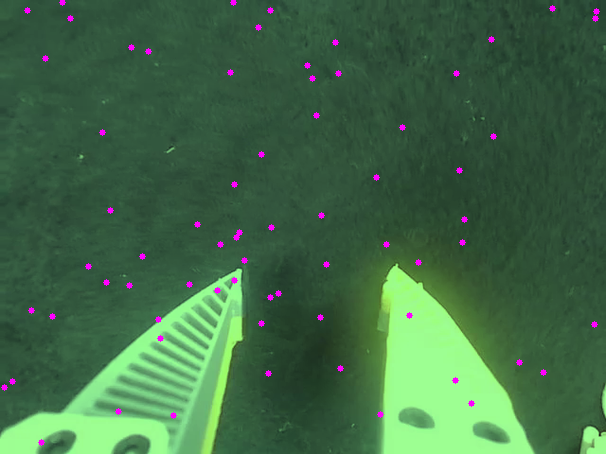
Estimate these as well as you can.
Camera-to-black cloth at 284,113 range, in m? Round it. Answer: 0.15
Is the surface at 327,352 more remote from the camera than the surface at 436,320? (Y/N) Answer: Y
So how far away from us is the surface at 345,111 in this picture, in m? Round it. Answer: 0.15
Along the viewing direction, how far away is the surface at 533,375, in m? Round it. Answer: 0.18
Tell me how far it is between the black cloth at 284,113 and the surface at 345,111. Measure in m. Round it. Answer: 0.02
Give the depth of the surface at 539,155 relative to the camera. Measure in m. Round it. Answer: 0.16
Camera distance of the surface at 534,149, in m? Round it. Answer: 0.16
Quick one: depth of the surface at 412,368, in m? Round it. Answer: 0.09
